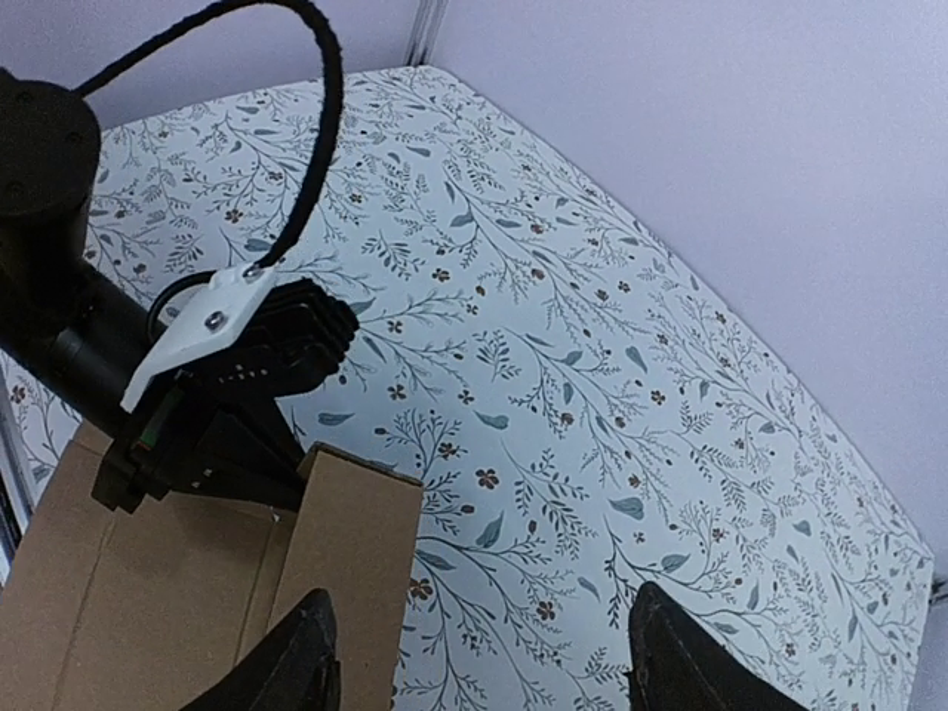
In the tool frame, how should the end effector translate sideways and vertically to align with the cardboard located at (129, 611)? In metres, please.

left: 0.178 metres and down: 0.114 metres

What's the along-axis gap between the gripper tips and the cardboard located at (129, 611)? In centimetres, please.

5.8 centimetres

